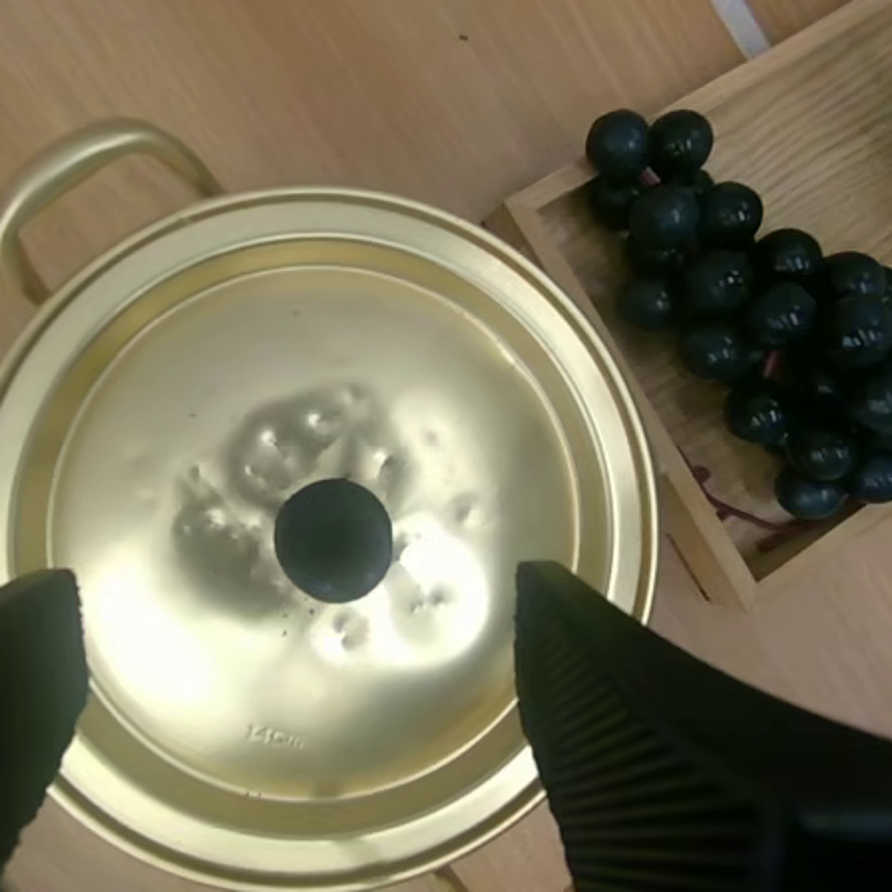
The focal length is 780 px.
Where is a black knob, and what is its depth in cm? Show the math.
Pixel: (333, 538)
Opposite edges: (333, 478), (333, 602)
Size in the image = 602 − 478 = 124 px
Physical size ≈ 2.6 cm
Depth = focal length × physical size / size in the image = 780 × 2.6 / 124 = 16.4 cm
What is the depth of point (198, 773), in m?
0.188
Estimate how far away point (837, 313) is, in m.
0.227
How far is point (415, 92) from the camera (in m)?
0.273
